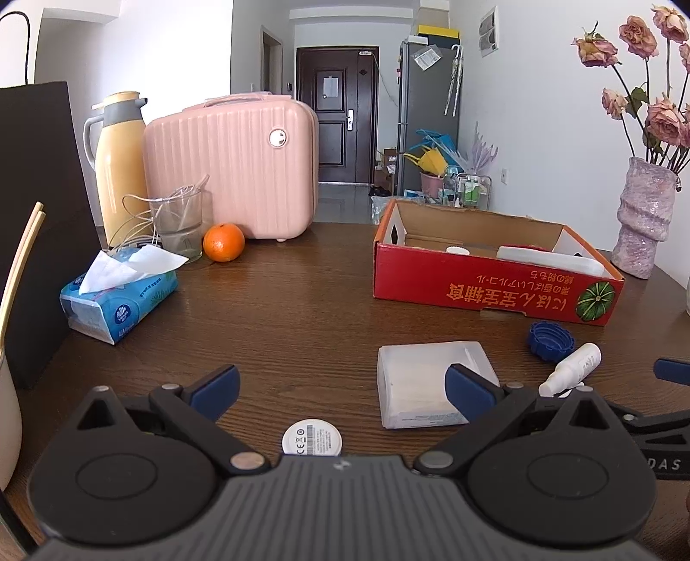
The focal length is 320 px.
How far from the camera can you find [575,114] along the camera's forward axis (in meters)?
0.884

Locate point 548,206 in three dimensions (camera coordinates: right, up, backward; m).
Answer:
(0.910, 0.361, -1.186)

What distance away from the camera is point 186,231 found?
1.461 ft

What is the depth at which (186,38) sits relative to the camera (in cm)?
191.4

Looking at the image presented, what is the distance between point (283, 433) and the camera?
214 millimetres

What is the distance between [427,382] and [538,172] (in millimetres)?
1502

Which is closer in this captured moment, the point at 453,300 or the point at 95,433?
the point at 95,433

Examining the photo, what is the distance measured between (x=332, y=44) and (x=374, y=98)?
1.041 metres

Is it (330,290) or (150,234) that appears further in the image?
(150,234)

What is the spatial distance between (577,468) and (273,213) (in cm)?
50.4

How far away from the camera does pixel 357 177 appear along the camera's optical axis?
4.601m

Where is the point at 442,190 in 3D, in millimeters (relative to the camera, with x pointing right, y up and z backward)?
(736, 722, -2236)

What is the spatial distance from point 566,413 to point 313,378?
0.220 m

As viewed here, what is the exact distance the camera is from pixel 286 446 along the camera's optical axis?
19.5 cm

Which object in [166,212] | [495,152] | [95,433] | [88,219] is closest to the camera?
[95,433]

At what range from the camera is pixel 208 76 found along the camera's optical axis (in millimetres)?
2110

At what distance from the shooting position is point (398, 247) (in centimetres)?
34.0

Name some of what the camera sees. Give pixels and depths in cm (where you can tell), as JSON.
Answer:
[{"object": "pink case", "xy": [233, 168], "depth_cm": 45.9}, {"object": "glass cup", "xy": [181, 224]}, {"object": "tissue pack", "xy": [116, 297], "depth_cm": 28.2}, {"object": "translucent plastic case", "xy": [424, 384], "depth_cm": 21.1}, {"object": "red cardboard box", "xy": [483, 284], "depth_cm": 33.6}, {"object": "white spray bottle", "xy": [573, 368], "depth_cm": 22.7}]
